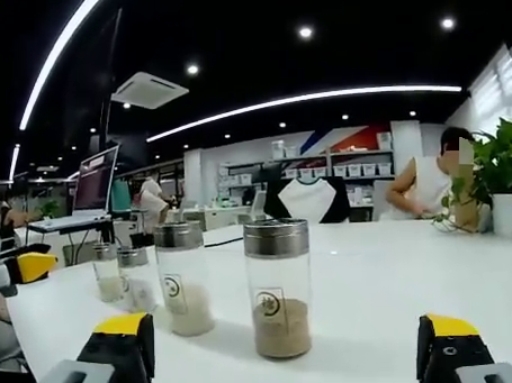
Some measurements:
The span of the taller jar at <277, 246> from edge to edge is 5 centimeters.
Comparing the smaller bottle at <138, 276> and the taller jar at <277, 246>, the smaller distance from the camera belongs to the taller jar.
